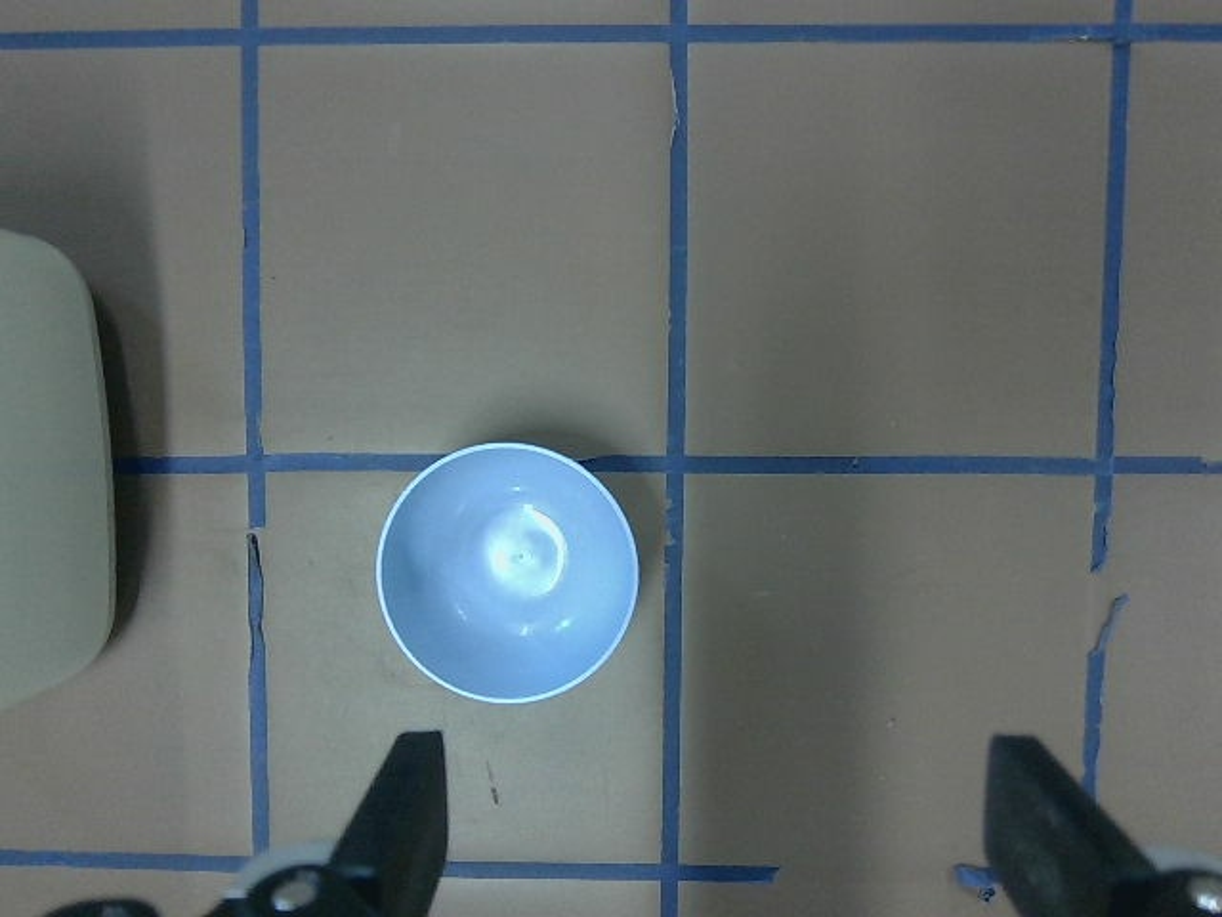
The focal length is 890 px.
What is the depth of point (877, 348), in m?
0.50
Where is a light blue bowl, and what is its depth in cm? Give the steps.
Pixel: (506, 553)
Edges: (377, 573), (636, 573)
Size in pixels = 636 - 377 = 259 px
Actual size ≈ 13.7 cm
Depth = focal length × actual size / size in pixels = 890 × 13.7 / 259 = 47.1 cm
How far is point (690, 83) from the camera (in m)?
0.49
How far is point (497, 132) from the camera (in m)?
0.50
